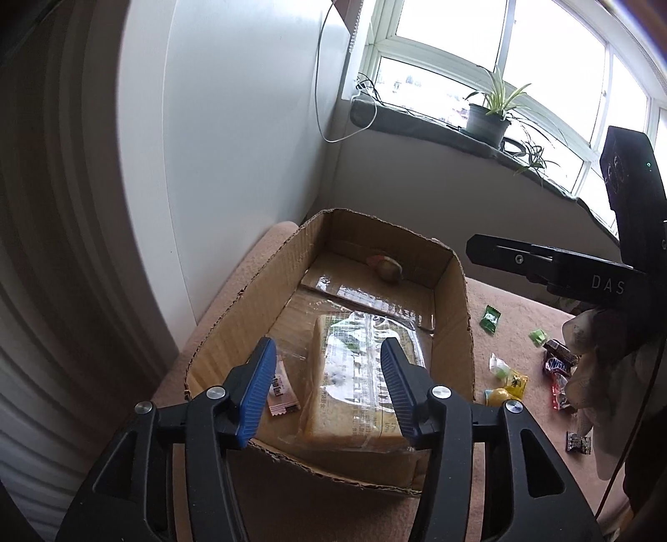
Q: What depth would a depth sensor at the camera report for pixel (x=175, y=114)? Report lengths in centimetres. A rough figure will do. Say it as you would aloud.
A: Twelve centimetres
Q: Depth-wise, pixel (x=206, y=332) or pixel (x=327, y=446): which comes first?
A: Pixel (x=327, y=446)
Q: Can you estimate how far pixel (x=206, y=332) is from pixel (x=327, y=446)? Report lengths in centimetres. A rough figure will do. Say it as you would aloud.
A: Fifteen centimetres
Q: Can you measure pixel (x=294, y=474) to pixel (x=175, y=114)? Report lengths in centimetres. A rough figure will do. Say it as you would aloud.
A: Twenty-five centimetres
Q: Relative to pixel (x=294, y=474), how far back does pixel (x=520, y=175) sit? Report lengths in centimetres. A rough figure will do. Say it as you would aloud.
A: Forty-four centimetres
Q: Estimate how far from the lens pixel (x=159, y=391) is. Report lengths in centimetres. A rough figure will do. Say it as you would aloud.
A: Sixteen centimetres
Q: Give me the depth of pixel (x=289, y=435). Report lengths in centimetres. A rough figure will do. Say it as you would aloud.
A: Fifteen centimetres
Q: Using depth, how far is pixel (x=159, y=391) from pixel (x=289, y=435)? Report lengths in centimetres. A rough figure will do. Say it as you would aloud.
A: Eleven centimetres
